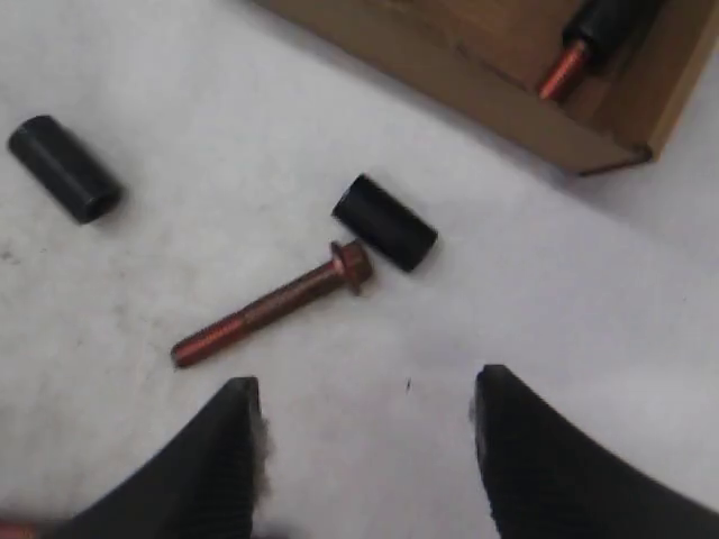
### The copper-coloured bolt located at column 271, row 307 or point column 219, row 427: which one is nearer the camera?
It's point column 219, row 427.

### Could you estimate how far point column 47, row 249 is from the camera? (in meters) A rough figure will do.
The depth is 0.19 m.

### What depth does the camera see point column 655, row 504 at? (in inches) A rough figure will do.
3 in.

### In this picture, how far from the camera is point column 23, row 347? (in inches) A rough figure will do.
Point column 23, row 347 sits about 7 in away.

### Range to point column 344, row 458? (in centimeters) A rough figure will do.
It's 19 cm away.

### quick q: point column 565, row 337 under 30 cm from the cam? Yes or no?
Yes

